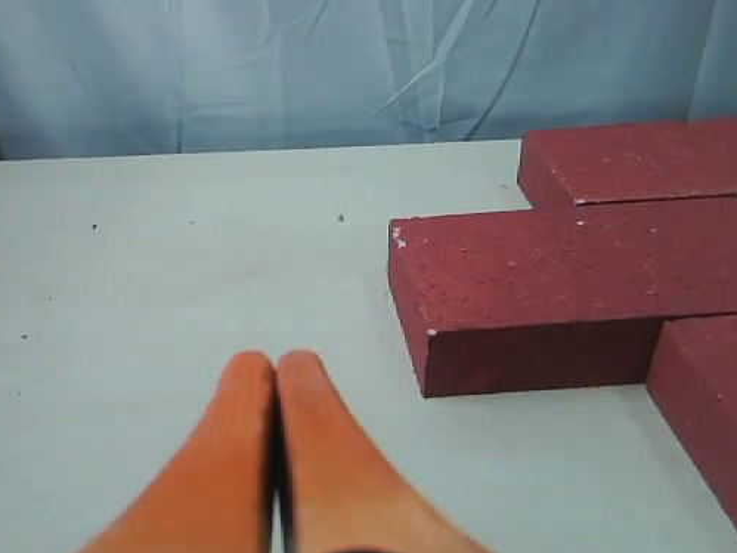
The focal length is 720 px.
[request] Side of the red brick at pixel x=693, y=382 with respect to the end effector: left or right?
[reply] Right
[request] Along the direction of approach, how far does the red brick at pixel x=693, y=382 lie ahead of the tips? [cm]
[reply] ~21.7 cm
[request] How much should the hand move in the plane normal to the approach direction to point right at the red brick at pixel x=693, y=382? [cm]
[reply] Right by 21.4 cm and down by 13.7 cm
